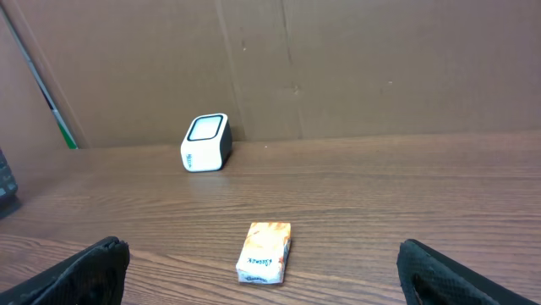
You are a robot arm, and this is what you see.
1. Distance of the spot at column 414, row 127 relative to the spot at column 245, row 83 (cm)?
Somewhere around 38.0 centimetres.
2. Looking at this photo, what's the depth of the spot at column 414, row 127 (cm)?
Estimated at 56.6 centimetres.
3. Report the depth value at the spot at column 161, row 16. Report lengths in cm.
I'd say 63.4 centimetres.
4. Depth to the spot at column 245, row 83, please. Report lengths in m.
Its depth is about 0.641 metres.
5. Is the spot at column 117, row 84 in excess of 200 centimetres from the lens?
No.
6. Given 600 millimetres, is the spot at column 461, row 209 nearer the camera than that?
Yes.
